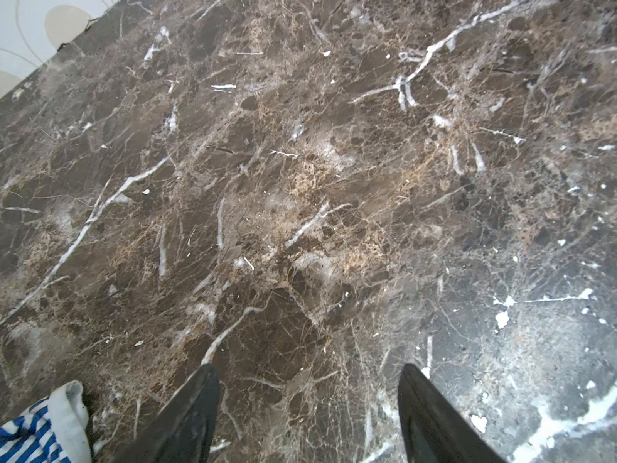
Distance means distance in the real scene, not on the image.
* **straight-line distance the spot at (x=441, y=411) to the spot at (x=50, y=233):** 32.4 centimetres
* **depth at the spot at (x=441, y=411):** 7.1 centimetres
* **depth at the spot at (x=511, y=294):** 17.8 centimetres
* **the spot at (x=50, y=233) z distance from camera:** 23.8 centimetres
